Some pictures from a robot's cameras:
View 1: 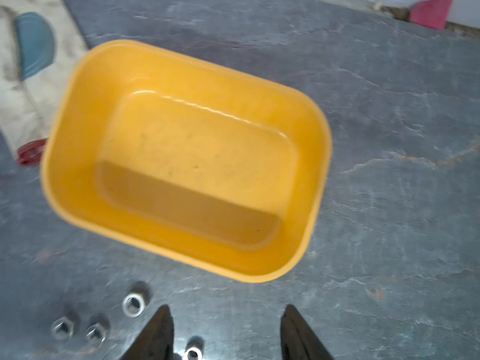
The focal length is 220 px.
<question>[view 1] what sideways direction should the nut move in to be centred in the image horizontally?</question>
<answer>right</answer>
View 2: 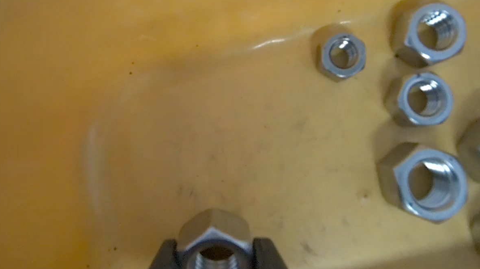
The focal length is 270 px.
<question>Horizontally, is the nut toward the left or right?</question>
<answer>right</answer>
